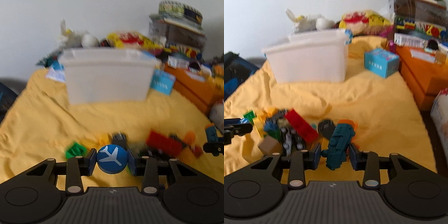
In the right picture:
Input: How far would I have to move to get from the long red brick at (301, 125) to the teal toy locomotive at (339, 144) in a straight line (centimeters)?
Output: about 11.8 centimetres
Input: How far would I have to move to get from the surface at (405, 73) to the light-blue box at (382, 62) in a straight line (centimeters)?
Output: about 9.3 centimetres
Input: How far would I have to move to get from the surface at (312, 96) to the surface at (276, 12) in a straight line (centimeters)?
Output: about 81.5 centimetres
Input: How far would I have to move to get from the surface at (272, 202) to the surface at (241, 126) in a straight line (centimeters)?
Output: about 18.0 centimetres
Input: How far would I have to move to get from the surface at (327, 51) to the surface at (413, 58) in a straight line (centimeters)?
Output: about 25.1 centimetres
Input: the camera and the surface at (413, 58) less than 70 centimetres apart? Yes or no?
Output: yes
